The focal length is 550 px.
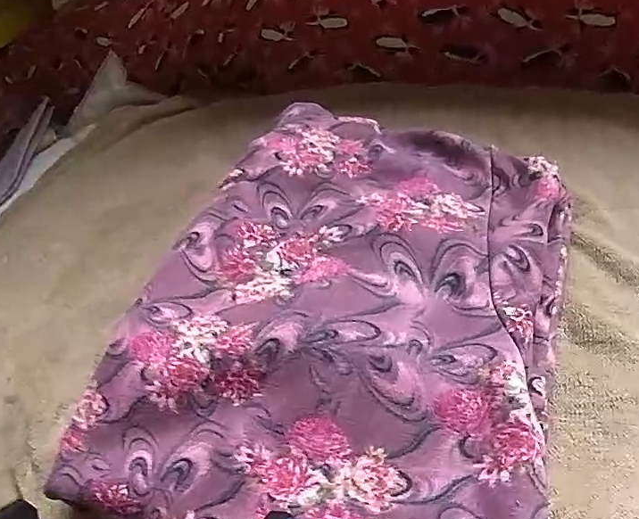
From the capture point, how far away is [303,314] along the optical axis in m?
0.27

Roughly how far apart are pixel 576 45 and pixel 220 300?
452 mm

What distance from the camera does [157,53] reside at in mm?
726

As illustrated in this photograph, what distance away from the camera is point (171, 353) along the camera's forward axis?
0.27m

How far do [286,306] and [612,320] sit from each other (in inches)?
6.58

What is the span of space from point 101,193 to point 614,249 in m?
0.47

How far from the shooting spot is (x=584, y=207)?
1.067 ft

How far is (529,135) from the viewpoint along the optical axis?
0.42 m

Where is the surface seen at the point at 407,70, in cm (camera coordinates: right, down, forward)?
(9.0, -22.2, 60.7)

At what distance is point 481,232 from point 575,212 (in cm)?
7.9

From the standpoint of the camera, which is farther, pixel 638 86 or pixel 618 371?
pixel 638 86

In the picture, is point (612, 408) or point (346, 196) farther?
point (346, 196)

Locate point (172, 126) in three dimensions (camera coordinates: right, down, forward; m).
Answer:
(-0.182, -0.163, 0.633)

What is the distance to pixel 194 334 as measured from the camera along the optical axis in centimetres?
27.3

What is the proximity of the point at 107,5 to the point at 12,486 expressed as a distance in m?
0.70

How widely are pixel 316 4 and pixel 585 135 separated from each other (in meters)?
0.36

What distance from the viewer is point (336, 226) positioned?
31.3 centimetres

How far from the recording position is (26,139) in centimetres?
79.6

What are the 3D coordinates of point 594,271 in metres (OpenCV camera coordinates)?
(0.152, 0.003, 0.279)

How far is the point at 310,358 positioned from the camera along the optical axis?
24.4 centimetres

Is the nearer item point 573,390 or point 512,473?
point 512,473

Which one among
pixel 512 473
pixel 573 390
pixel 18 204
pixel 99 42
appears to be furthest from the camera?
pixel 99 42

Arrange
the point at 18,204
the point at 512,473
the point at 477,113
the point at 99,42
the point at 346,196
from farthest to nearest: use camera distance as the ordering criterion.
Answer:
the point at 99,42
the point at 18,204
the point at 477,113
the point at 346,196
the point at 512,473
